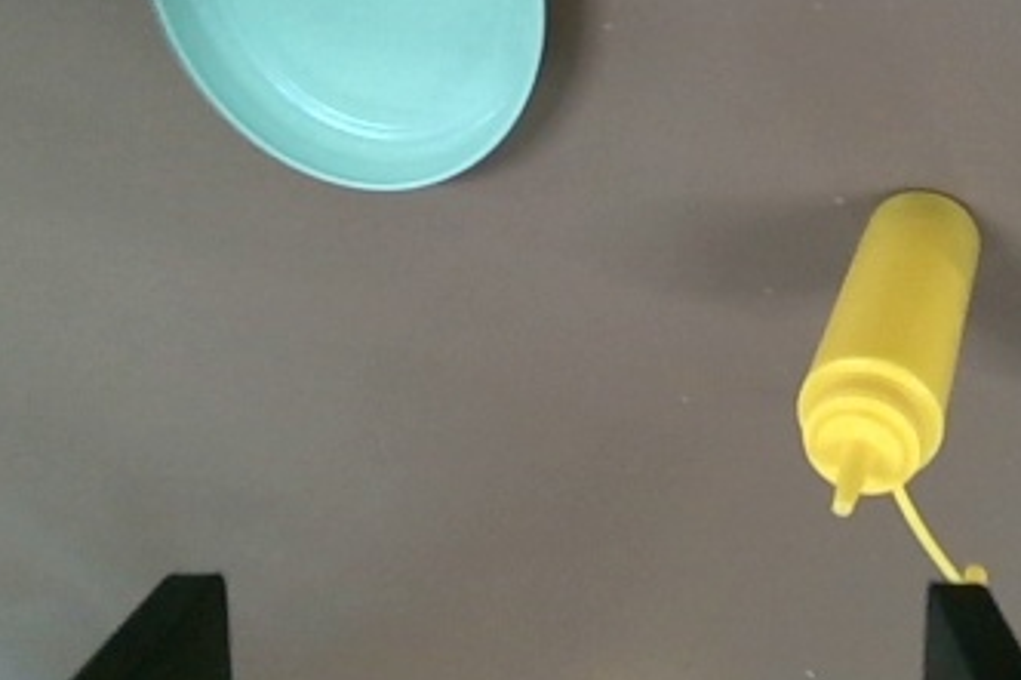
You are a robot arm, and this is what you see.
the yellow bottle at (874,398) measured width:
4 cm
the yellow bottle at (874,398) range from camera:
37 cm
